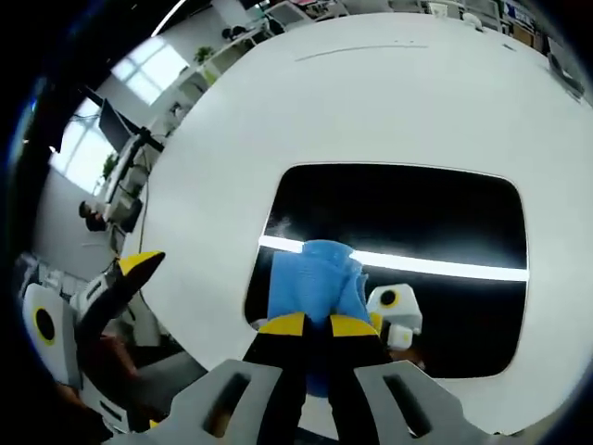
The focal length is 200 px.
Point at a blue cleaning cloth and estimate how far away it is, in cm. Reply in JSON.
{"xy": [318, 282], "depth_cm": 10.7}
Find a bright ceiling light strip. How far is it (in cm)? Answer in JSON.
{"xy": [390, 261], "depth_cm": 12.7}
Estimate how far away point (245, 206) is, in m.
0.208
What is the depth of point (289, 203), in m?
0.177
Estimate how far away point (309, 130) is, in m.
0.213
